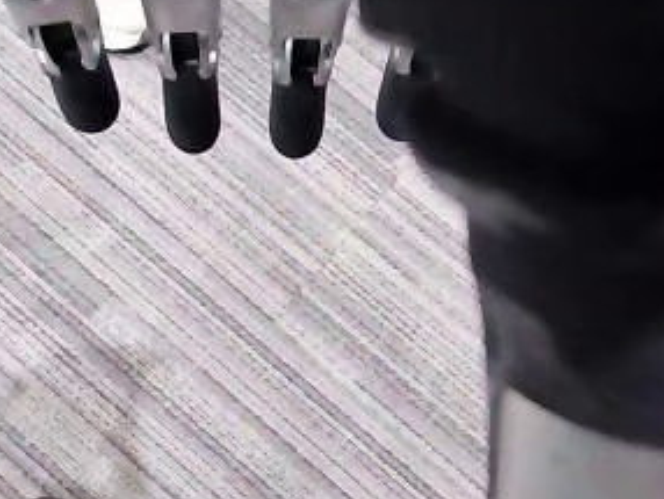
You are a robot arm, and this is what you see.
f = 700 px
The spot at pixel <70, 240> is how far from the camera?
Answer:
About 60.1 cm
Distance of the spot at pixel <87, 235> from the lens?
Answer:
About 60.6 cm
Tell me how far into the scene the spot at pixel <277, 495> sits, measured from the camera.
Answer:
About 56.6 cm
